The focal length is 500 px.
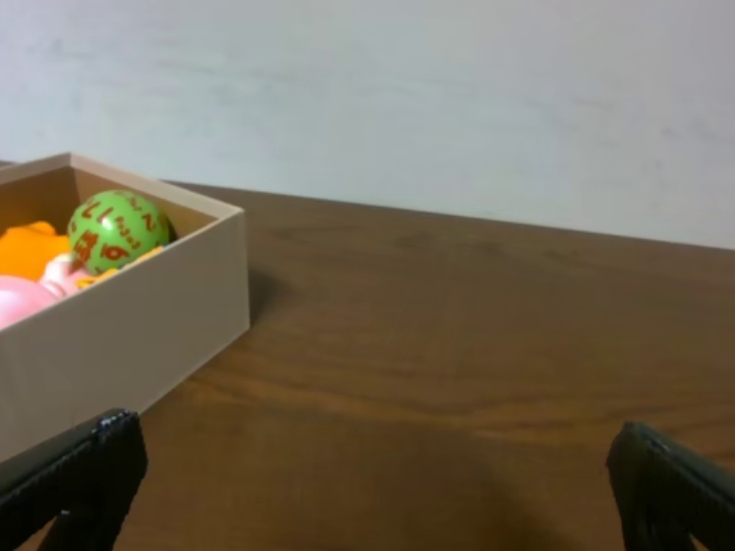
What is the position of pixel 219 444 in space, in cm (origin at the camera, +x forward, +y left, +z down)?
(29.4, 8.7, 10.0)

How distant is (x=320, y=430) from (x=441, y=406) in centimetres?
8.4

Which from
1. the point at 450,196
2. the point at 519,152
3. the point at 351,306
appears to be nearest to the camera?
the point at 351,306

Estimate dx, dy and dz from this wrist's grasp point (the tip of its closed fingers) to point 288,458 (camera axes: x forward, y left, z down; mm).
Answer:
(194, 46, 72)

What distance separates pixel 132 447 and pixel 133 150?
23.79 inches

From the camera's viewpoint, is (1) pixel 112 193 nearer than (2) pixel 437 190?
Yes

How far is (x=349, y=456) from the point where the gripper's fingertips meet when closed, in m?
0.212

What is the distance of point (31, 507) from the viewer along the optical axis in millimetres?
68

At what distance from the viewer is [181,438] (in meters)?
0.295

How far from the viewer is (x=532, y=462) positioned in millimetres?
300

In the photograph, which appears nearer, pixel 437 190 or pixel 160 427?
pixel 160 427

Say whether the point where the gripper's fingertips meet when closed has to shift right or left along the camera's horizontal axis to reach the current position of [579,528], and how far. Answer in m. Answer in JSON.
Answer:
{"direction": "right", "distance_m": 0.114}

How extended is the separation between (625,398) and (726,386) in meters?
0.092

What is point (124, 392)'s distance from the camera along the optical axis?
29.3 cm

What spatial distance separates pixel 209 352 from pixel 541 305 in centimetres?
29.2

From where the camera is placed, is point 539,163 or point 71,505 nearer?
point 71,505

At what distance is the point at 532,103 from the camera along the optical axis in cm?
54.0

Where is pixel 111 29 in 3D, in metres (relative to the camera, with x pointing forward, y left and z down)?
(0.544, 0.283, -0.271)

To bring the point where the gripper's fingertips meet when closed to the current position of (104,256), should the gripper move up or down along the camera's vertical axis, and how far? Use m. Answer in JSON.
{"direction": "up", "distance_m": 0.047}

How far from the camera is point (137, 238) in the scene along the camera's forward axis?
0.334 metres

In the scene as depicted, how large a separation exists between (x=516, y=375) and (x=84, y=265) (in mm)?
317

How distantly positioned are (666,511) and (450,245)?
1.543ft

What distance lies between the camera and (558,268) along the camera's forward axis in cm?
51.8

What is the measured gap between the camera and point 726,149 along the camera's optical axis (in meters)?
0.544

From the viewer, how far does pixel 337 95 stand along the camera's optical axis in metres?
0.557

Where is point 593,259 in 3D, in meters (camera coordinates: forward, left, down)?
(0.543, -0.249, -0.018)

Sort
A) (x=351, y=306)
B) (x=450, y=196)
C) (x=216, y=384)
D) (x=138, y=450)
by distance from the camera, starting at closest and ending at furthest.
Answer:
(x=138, y=450) → (x=216, y=384) → (x=351, y=306) → (x=450, y=196)
